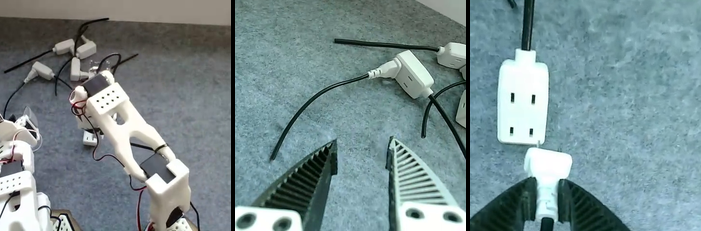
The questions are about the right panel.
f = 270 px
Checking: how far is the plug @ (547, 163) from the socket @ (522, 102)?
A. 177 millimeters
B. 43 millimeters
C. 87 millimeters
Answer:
B.
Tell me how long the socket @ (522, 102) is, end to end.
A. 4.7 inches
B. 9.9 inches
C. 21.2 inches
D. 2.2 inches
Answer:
D.
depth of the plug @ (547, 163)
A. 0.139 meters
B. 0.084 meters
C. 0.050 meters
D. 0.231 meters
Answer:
A.
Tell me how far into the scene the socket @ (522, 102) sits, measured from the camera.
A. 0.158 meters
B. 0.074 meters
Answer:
A.
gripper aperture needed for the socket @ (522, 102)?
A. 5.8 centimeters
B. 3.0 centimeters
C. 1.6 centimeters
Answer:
B.
